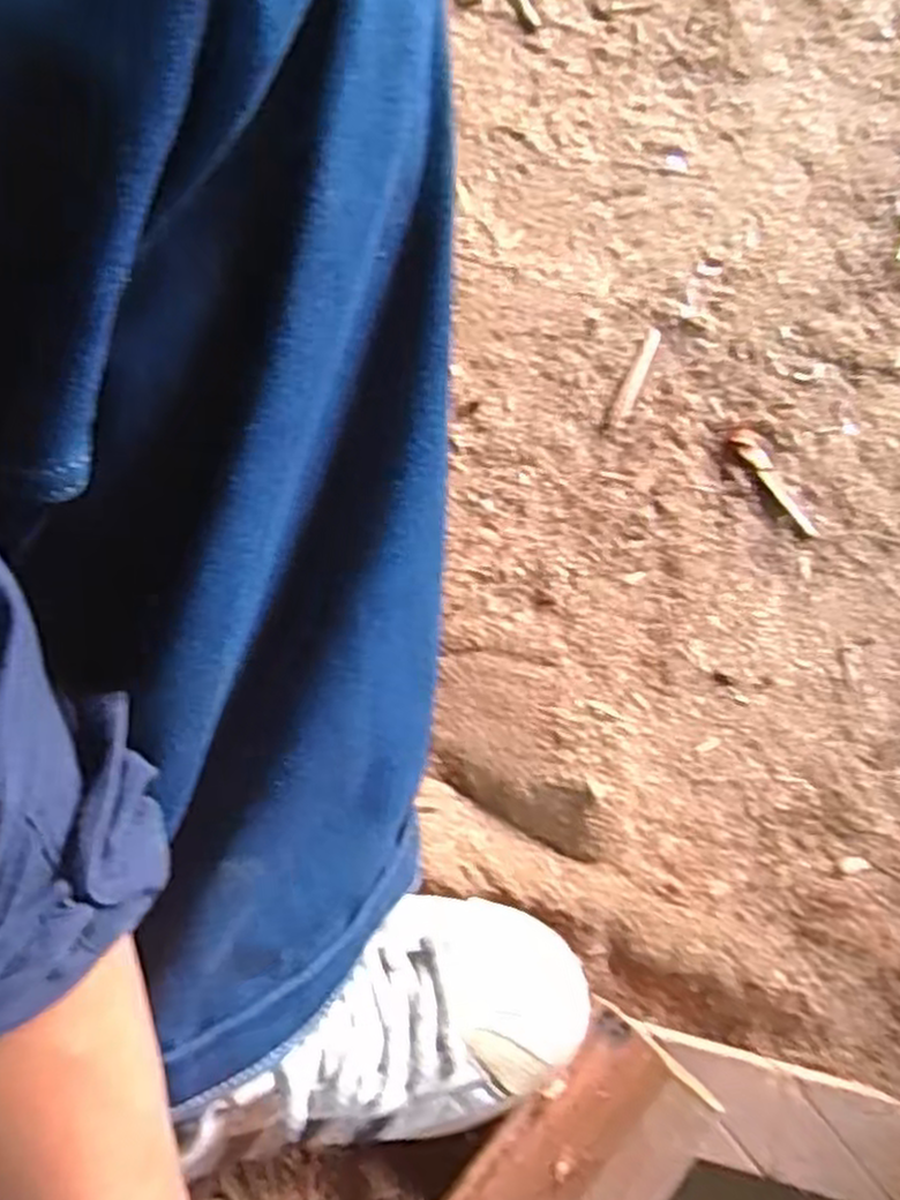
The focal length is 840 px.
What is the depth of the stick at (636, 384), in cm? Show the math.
Edge pixels: (656, 328), (612, 428)
Actual size ≈ 8.4 cm
Apparent size = √((656 - 612)² + (428 - 328)²) = 109 px
Depth = focal length · actual size / apparent size = 840 · 8.4 / 109 = 64.7 cm
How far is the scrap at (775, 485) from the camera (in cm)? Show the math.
Edge pixels: (733, 431), (818, 535)
Actual size ≈ 9.8 cm
Apparent size = √((818 - 733)² + (535 - 431)²) = 134 px
Depth = focal length · actual size / apparent size = 840 · 9.8 / 134 = 61.4 cm
